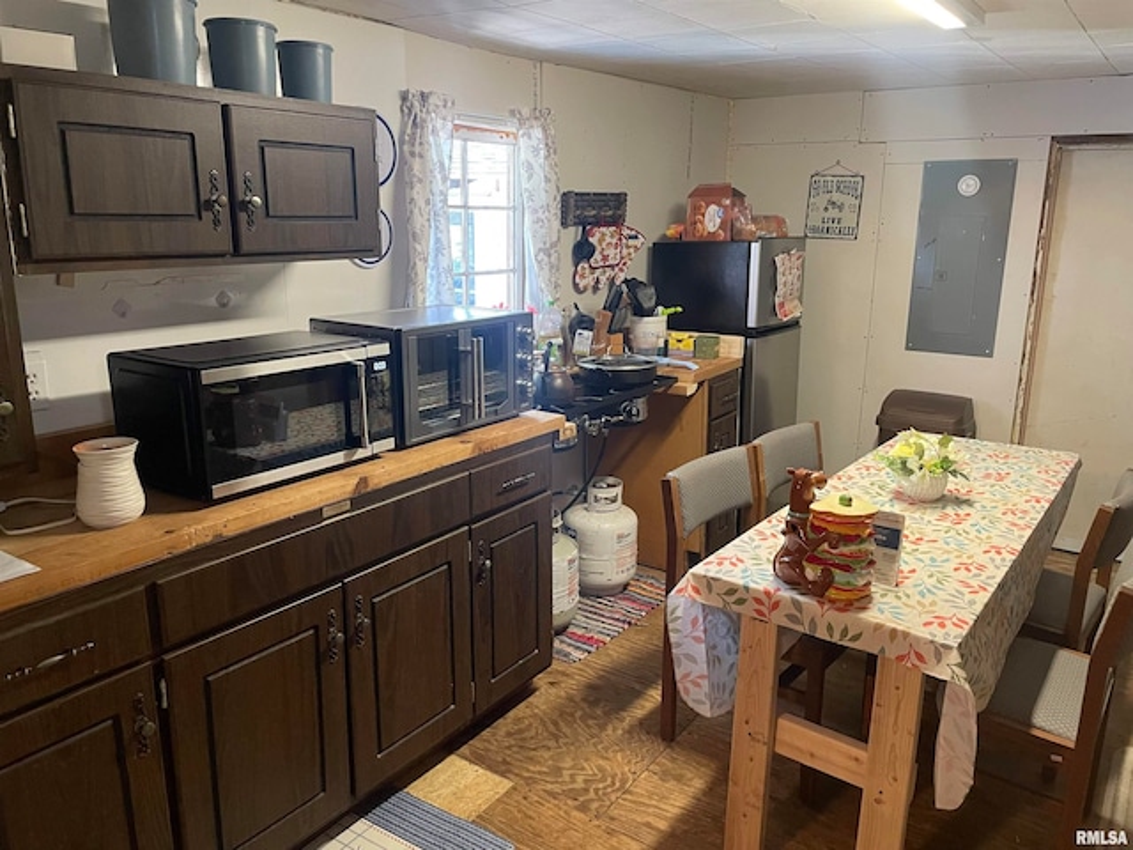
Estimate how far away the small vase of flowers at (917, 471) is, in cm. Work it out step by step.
Edge pixels: (900, 432), (940, 498)
Physical size ≈ 21.5 cm
Size in pixels = sqrt((940 - 900)^2 + (498 - 432)^2) = 77 px
Focal length ≈ 850 px
Depth = focal length * physical size / size in pixels = 850 * 21.5 / 77 = 237.3 cm
